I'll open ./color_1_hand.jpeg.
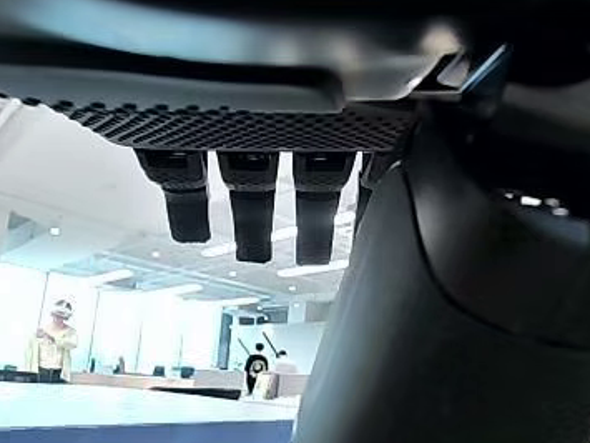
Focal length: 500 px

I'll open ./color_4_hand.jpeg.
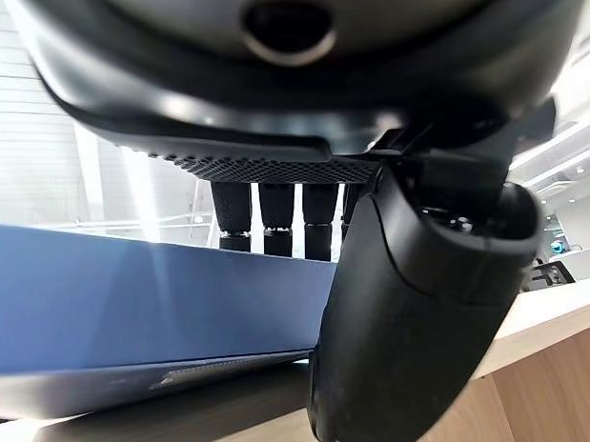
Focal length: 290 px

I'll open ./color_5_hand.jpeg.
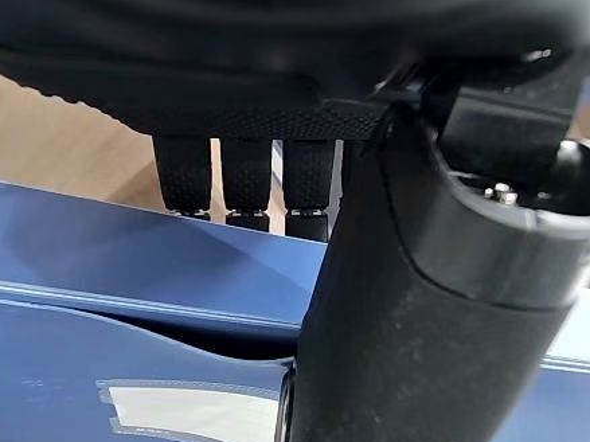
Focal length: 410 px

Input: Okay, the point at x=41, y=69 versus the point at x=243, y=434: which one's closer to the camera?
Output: The point at x=41, y=69
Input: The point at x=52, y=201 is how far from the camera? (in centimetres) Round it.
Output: Approx. 11 centimeters
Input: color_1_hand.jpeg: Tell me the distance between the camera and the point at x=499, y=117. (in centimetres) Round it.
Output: Approx. 5 centimeters
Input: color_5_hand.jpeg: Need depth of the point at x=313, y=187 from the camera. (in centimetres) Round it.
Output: Approx. 14 centimeters
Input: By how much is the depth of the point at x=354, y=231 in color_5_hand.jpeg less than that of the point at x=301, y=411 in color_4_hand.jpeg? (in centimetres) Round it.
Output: 4 centimeters
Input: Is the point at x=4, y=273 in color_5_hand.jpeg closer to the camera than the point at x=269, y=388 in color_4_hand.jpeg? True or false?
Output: True
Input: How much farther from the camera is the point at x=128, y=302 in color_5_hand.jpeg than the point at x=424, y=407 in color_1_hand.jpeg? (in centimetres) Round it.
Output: 4 centimeters
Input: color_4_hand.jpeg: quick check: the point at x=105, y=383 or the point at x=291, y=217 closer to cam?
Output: The point at x=105, y=383
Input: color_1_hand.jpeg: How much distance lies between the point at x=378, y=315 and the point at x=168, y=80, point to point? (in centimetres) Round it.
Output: Approx. 4 centimeters
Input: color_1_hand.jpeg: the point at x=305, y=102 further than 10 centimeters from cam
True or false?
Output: False
